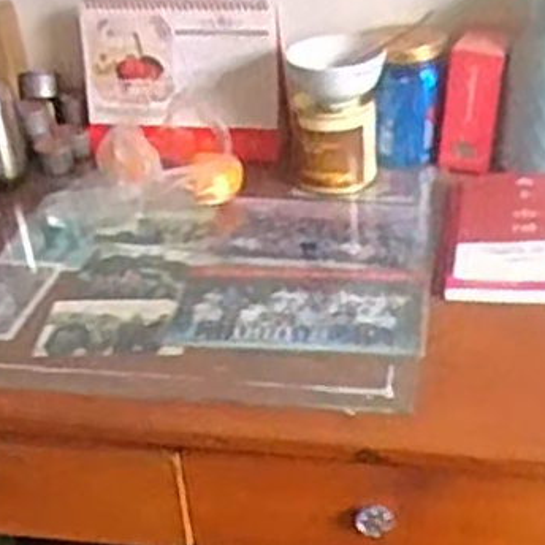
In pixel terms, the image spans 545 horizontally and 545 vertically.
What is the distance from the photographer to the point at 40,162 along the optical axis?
1.419 meters

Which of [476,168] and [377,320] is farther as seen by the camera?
[476,168]

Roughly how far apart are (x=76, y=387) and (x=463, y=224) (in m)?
0.435

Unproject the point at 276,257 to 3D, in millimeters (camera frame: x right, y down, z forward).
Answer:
(4, -16, 1169)

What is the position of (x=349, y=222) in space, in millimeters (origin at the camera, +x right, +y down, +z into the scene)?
(87, -55, 1204)

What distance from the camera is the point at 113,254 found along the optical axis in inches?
47.14

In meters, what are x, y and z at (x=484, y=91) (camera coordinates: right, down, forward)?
(0.240, -0.204, 1.222)

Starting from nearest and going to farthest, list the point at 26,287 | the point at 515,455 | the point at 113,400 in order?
1. the point at 515,455
2. the point at 113,400
3. the point at 26,287

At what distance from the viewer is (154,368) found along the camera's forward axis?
40.00 inches

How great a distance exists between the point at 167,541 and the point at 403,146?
1.855ft

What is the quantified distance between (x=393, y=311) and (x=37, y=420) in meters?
0.364

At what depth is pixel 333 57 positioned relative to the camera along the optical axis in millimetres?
1236

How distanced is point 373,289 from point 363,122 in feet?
0.770

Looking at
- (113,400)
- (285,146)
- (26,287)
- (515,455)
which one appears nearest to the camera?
(515,455)

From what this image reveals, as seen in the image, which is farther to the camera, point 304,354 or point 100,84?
point 100,84

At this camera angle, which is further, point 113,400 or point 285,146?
point 285,146

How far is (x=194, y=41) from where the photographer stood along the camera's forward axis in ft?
4.336

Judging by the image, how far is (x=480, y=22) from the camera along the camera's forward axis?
3.968ft

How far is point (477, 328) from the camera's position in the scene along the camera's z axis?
1.009m

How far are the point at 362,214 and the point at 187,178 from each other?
0.667ft

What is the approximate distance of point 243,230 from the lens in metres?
1.212

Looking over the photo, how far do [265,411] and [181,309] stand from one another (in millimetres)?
190

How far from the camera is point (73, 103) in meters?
1.452
